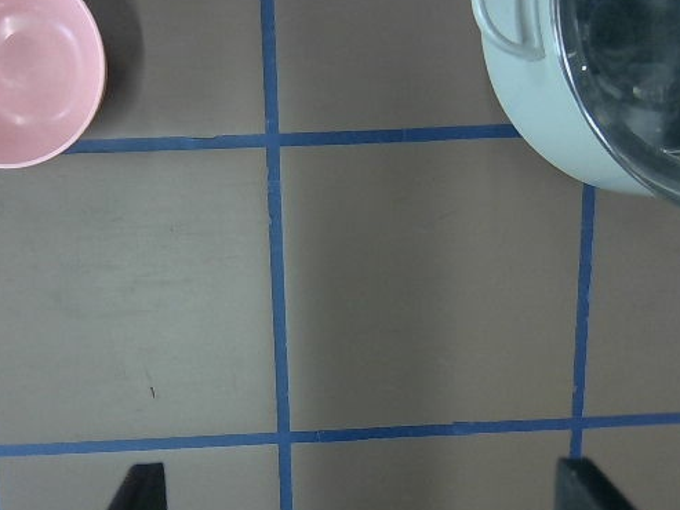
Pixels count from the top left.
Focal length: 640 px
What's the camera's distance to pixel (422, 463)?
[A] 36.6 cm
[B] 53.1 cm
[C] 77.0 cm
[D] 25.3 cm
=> [B] 53.1 cm
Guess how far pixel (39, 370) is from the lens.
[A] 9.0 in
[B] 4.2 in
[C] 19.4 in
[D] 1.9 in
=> [C] 19.4 in
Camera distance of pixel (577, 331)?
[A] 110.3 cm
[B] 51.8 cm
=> [B] 51.8 cm
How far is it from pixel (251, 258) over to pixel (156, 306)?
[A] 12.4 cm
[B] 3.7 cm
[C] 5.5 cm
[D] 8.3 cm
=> [D] 8.3 cm
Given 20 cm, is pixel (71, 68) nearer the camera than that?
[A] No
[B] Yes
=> [A] No
